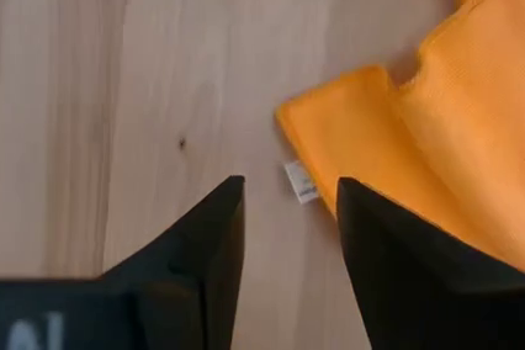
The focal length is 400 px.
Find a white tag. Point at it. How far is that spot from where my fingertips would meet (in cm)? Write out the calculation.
Where the fingertips would meet: at (304, 198), depth ≈ 10.9 cm
White tag: at (306, 191), depth ≈ 20.0 cm
Forward = object depth - fingertip depth = 20.0 - 10.9 = 9.1 cm
Right of the fingertips ≈ 1.0 cm
Down from the fingertips ≈ 1.2 cm
Total distance = sqrt(forward^2 + right^2 + down^2) = sqrt(9.1^2 + 1.0^2 + 1.2^2) = 9.2 cm
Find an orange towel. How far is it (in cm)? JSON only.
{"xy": [505, 144], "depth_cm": 21.0}
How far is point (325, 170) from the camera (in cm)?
19.6
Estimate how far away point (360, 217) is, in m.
0.09
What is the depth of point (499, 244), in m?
0.21
